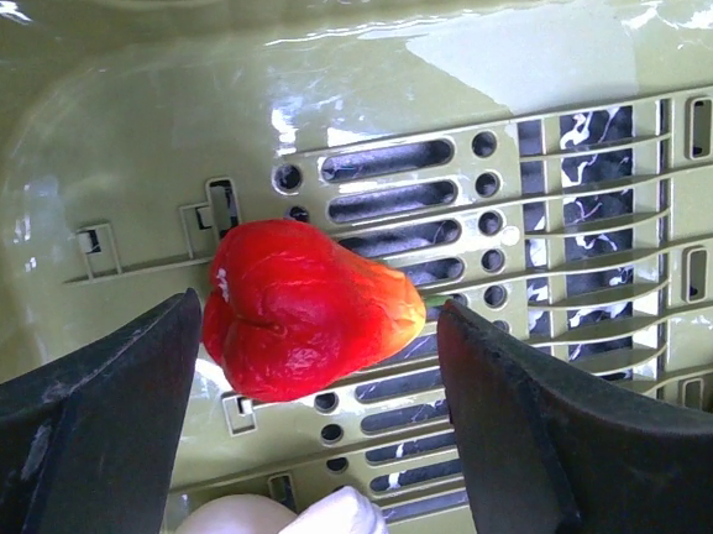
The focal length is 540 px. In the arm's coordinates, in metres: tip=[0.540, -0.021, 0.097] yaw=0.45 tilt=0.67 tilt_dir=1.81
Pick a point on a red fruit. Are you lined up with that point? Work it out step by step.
Red fruit: at (315, 312)
Where the gripper would land if it went straight down: (314, 306)
Gap right in the image ≈ 0.000 m
Gap up in the image ≈ -0.002 m
Image right, in the arm's axes = (cos(yaw), sin(yaw)) = (cos(0.45), sin(0.45)) = (0.900, 0.435)
Image up, in the arm's axes = (-sin(yaw), cos(yaw)) = (-0.435, 0.900)
Move = gap right × image right + gap up × image up = 0.000 × (0.900, 0.435) + (-0.002) × (-0.435, 0.900) = (0.001, -0.002) m
Target = tip + move = (0.540, -0.021) + (0.001, -0.002) = (0.541, -0.023) m
Distance to move = √(0.001² + (-0.002)²) = 0.002 m
Lined up (within 0.02 m)? 0.002 < 0.02, so yes
